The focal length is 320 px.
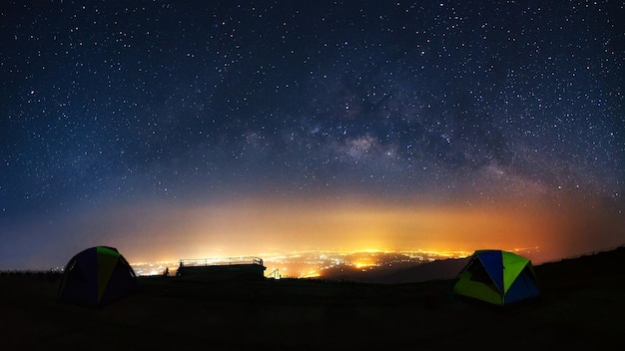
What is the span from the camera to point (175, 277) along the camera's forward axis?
23844 millimetres

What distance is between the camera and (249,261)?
34.2 m

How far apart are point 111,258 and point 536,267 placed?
24.5 m

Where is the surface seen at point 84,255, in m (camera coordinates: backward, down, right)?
(-14.12, 3.53, -10.03)

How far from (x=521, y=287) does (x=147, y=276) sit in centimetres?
2393

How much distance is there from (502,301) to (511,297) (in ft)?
1.57

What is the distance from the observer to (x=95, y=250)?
14359 millimetres

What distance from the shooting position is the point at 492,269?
12703mm

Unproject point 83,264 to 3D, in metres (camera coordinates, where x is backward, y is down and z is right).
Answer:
(-13.80, 3.84, -9.84)

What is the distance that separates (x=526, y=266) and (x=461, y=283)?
2557 millimetres

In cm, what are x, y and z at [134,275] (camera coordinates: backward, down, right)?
(-1609, 503, -893)

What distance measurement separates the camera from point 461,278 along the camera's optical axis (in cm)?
1401

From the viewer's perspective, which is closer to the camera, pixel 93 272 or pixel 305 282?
pixel 93 272

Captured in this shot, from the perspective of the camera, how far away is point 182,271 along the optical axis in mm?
30969

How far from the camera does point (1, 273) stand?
25.6 meters

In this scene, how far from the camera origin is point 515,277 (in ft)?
40.5

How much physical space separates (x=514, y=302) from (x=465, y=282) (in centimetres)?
193

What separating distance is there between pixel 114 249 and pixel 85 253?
1394 mm

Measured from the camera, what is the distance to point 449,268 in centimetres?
7062

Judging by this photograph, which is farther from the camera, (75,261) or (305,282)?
(305,282)
